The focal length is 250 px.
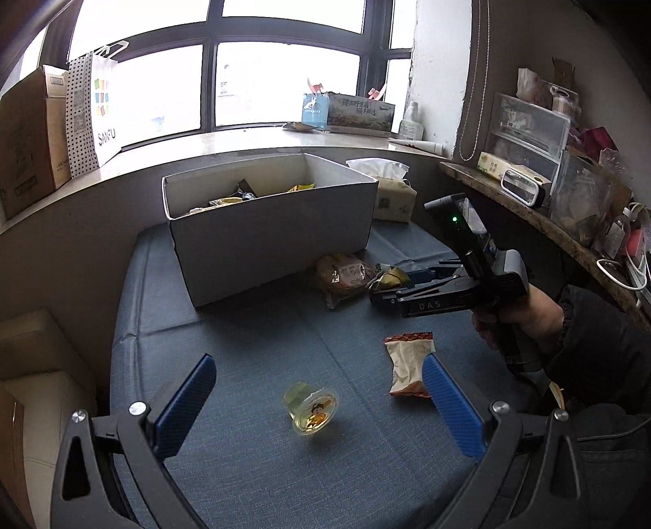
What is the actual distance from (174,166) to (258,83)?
2.315ft

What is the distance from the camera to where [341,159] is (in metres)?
0.552

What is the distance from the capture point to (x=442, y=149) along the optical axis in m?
0.711

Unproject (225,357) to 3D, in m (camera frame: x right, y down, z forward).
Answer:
(-0.098, 0.078, 0.236)

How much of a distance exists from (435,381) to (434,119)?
3.103 feet

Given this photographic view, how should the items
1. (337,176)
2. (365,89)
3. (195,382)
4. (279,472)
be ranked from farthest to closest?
1. (365,89)
2. (337,176)
3. (279,472)
4. (195,382)

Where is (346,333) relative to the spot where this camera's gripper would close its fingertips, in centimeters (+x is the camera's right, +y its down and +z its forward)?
(2.8, 2.3, 14.6)

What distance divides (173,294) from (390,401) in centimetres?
29.6

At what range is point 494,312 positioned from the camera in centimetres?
19.0

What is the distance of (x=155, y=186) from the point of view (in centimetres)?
39.7

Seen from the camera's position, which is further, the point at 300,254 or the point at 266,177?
the point at 266,177

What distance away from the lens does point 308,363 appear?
0.242m

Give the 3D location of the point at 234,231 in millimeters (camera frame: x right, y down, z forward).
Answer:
(-94, -55, 258)

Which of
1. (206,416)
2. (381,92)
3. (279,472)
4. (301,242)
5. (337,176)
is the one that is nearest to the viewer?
(279,472)

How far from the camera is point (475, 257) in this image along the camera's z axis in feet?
0.619

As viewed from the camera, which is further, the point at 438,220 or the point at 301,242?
the point at 301,242

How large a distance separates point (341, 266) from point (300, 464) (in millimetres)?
248

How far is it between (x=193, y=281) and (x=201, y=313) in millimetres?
42

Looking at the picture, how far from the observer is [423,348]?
24.5 cm

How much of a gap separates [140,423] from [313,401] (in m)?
0.141

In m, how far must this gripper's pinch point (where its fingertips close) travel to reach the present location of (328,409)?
0.092

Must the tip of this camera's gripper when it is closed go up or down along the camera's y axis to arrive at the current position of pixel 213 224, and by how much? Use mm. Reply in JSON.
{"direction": "up", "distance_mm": 94}

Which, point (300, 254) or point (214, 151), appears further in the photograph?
point (214, 151)

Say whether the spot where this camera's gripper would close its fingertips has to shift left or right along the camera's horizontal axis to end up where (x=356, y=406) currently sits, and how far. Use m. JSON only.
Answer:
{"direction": "right", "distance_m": 0.033}

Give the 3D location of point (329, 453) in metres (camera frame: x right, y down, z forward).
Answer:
(0.007, 0.143, 0.173)

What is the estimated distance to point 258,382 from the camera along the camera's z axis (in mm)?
220

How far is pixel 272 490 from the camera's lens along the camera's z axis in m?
0.142
